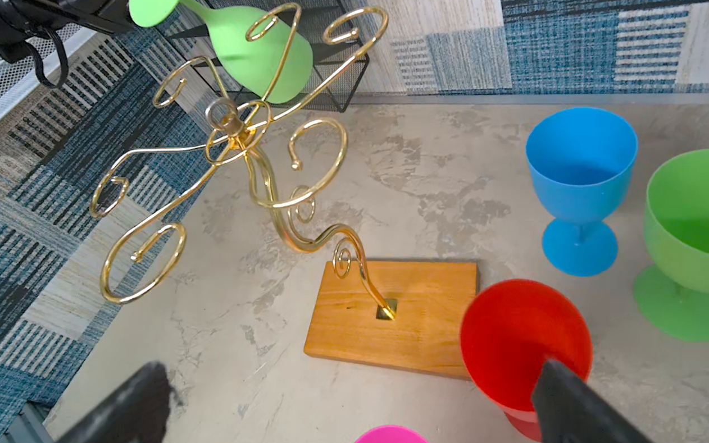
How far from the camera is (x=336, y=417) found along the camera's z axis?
471 millimetres

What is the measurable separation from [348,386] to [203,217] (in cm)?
46.8

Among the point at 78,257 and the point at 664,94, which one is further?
the point at 78,257

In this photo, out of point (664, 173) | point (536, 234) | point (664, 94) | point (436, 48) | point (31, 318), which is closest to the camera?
point (664, 173)

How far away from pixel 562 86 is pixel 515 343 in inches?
16.92

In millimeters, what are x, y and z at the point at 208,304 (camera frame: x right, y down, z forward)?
(-244, 125, 652)

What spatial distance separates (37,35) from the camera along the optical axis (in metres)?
0.340

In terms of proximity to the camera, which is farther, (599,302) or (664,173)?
(599,302)

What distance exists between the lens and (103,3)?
31.7 centimetres

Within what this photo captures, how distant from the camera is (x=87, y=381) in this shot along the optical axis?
68.4cm

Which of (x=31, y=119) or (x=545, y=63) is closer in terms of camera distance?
(x=545, y=63)

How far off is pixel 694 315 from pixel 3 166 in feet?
3.110

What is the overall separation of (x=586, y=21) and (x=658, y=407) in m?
0.425

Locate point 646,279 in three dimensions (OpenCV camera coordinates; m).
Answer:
(0.301, 0.054, 0.402)

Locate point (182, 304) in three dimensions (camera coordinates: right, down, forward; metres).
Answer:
(-0.299, 0.130, 0.679)

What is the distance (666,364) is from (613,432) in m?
0.385

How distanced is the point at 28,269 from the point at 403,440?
28.54 inches

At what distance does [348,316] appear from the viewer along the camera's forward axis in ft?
1.660

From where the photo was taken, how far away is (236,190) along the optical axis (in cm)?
78.2

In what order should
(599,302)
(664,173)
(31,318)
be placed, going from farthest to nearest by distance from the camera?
(31,318) → (599,302) → (664,173)

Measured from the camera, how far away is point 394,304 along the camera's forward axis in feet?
1.595

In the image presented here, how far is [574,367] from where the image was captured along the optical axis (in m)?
0.300

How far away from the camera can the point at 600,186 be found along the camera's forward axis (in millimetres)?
297
